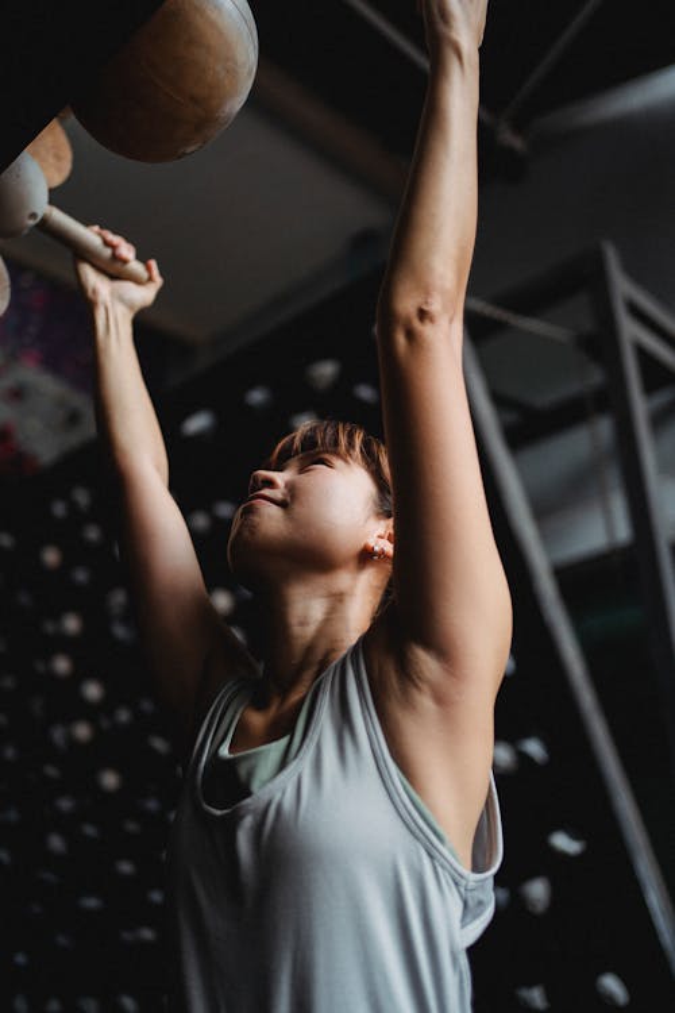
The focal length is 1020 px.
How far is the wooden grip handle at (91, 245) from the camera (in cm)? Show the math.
Endpoints: (42, 214), (144, 284)
Actual size ~ 14.9 cm
Apparent size = sqrt((144 - 42)**2 + (284 - 214)**2) = 124 px
Distance from the camera = focal length * actual size / apparent size = 1020 * 14.9 / 124 = 122.6 cm
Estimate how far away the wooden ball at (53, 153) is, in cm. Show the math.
Endpoints: (40, 132), (67, 179)
Actual size ~ 6.6 cm
Apparent size = sqrt((67 - 40)**2 + (179 - 132)**2) = 54 px
Distance from the camera = focal length * actual size / apparent size = 1020 * 6.6 / 54 = 124.7 cm
